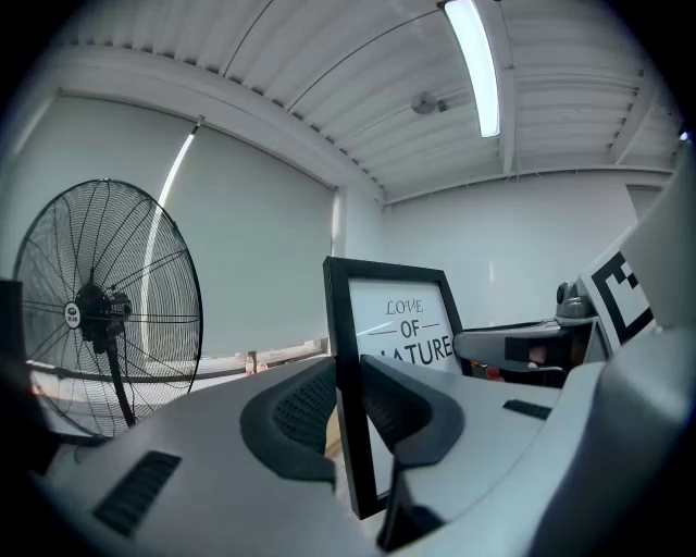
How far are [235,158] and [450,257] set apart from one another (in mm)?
3260

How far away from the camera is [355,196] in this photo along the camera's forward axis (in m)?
2.480

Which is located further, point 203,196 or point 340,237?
point 340,237

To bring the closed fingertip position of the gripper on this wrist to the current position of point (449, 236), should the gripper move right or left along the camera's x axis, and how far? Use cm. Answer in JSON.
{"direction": "right", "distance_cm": 172.3}

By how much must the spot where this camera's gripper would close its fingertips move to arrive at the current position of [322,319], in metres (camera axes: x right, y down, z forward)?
(-0.361, 0.520, 2.039)

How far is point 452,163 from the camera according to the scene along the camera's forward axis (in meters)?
2.083

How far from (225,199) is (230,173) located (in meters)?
0.295

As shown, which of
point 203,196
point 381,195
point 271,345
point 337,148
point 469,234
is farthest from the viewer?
point 381,195

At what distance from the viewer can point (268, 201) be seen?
1603mm

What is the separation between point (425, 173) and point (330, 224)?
1.903 meters

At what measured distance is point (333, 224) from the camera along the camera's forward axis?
7.840ft

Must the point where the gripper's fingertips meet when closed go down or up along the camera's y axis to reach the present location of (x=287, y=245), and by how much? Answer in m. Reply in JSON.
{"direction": "up", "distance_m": 0.411}

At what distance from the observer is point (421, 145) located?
1.852 metres

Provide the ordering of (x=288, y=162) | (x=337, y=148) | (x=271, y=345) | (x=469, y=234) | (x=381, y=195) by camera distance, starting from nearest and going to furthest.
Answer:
1. (x=271, y=345)
2. (x=288, y=162)
3. (x=337, y=148)
4. (x=469, y=234)
5. (x=381, y=195)

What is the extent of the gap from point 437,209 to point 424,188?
44.6 cm

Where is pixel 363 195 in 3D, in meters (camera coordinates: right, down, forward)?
(0.259, -1.416, 2.684)

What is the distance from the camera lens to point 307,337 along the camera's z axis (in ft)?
6.334

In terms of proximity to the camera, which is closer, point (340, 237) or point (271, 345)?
point (271, 345)

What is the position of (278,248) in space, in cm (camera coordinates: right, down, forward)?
(-76.4, -30.7, 170.7)

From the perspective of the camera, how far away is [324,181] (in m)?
2.262

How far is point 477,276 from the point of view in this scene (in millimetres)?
2226

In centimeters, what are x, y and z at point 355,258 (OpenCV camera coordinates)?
(9.0, -26.5, 237.0)

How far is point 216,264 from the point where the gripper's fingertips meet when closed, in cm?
161.4

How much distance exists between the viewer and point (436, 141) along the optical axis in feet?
5.717

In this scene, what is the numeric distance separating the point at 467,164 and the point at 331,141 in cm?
217.4

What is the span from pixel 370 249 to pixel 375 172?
1.355 meters

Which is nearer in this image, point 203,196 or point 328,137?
point 203,196
